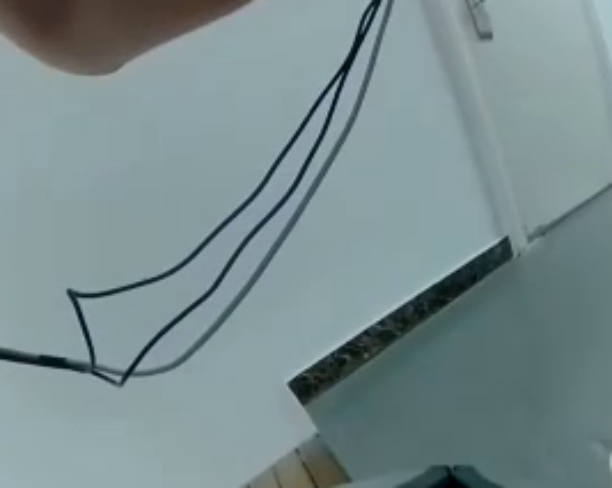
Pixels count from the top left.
viewer distance to point [388, 374] ... 35.5 inches.
point [457, 230] depth (from camera) ... 43.8 inches.
closer to camera (point [601, 484] vs point [597, 230]) ... Point [601, 484].
